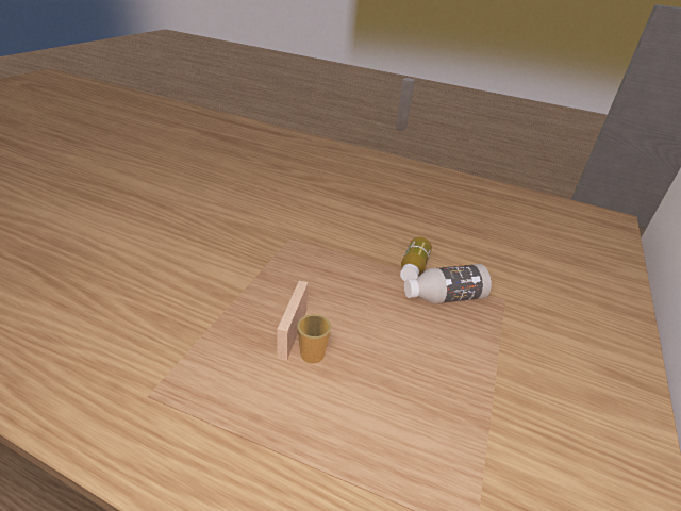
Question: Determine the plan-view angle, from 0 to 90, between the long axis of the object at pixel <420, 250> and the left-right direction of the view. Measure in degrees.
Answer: 70

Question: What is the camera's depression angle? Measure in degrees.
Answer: 36

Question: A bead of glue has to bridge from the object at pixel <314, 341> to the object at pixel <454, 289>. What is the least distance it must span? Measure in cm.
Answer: 16.5

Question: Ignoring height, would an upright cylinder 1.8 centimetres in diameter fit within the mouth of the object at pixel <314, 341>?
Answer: yes

